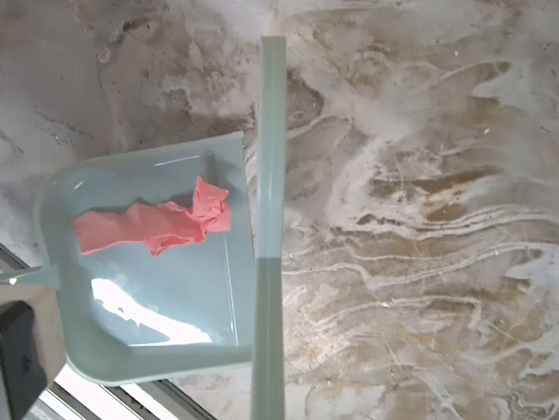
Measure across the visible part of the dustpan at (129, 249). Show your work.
Physical size ≈ 12.5 cm
Endpoints: (114, 156), (152, 379)
Size in pixels = √((152 − 114)² + (379 − 156)²) = 226 px
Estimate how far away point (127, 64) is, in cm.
24.7
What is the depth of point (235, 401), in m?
0.28
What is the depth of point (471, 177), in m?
0.23
